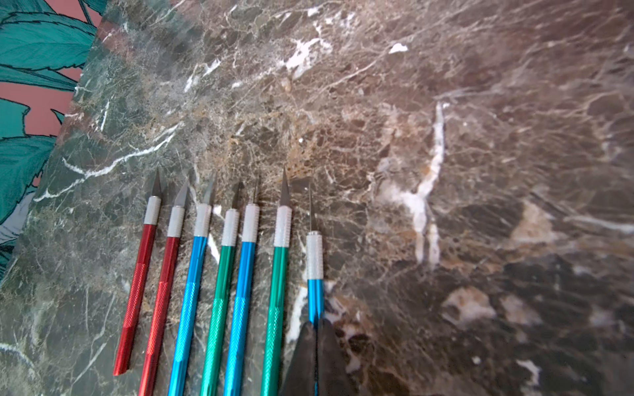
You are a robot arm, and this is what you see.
(1) Which horizontal and vertical shift centers the end effector on the end blue knife seen at (315, 294), in cm? Leave out the unit. Use signs: + is right and up.
Solution: [0.0, 0.5]
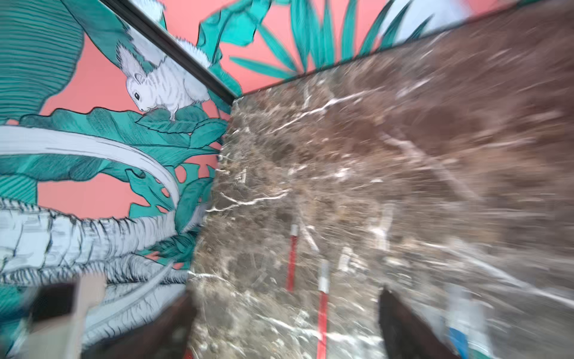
(2) Which horizontal and vertical shift centers the end effector on the blurred blue knife seen at (458, 338), in cm? Leave out the unit. Use signs: + is right and up.
Solution: [20.8, -17.3]
